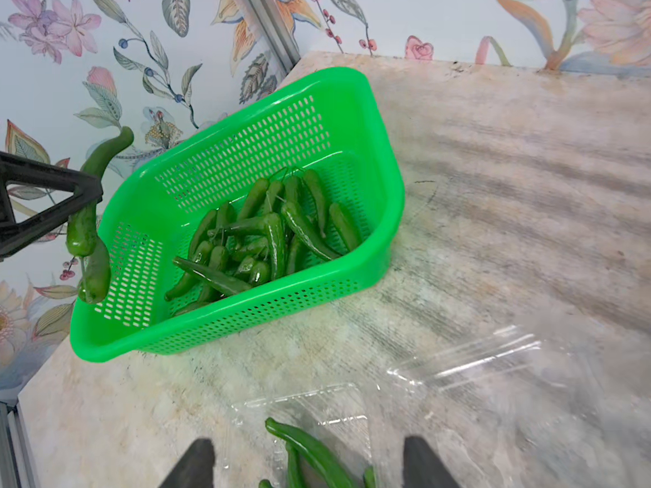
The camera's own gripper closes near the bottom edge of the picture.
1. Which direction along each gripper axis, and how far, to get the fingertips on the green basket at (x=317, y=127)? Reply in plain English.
10 mm right, 7 mm up and 430 mm forward, relative to the hand.
